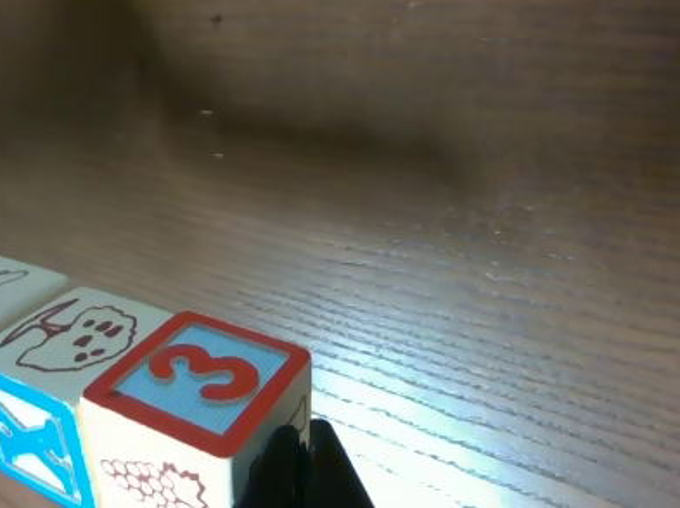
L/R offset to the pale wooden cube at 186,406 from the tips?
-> Left: 1.6 centimeters
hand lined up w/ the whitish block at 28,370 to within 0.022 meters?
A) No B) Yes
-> A
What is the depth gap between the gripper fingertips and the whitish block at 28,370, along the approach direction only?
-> 1.3 centimeters
